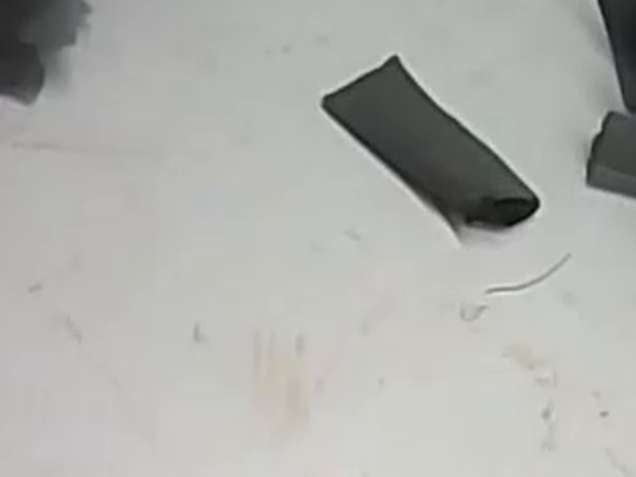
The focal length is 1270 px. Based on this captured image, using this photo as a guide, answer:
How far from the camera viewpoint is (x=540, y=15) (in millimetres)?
628

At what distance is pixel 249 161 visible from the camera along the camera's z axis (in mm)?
564

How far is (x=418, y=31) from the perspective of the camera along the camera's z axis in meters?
0.617

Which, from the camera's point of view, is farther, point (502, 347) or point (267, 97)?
point (267, 97)

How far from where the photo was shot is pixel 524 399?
1.614 ft

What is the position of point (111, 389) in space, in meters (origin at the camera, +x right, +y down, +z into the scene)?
(-0.077, 0.056, 0.490)

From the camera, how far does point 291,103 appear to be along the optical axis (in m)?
0.584

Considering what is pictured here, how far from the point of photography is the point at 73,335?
19.81 inches

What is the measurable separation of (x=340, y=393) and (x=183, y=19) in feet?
0.710

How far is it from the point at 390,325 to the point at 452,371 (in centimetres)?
3.2

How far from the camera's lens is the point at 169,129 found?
573mm

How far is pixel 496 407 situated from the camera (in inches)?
19.29

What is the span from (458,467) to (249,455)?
0.251 feet

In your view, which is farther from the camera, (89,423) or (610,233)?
(610,233)

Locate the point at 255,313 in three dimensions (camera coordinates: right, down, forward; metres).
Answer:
(-0.024, 0.029, 0.511)

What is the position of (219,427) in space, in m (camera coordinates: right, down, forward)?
(-0.036, 0.069, 0.479)

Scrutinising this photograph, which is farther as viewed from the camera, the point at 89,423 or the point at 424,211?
the point at 424,211

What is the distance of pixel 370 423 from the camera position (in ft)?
1.586

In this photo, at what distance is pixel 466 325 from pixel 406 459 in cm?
6.6

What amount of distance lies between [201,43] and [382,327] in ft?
0.581

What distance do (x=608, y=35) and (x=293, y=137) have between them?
6.69 inches
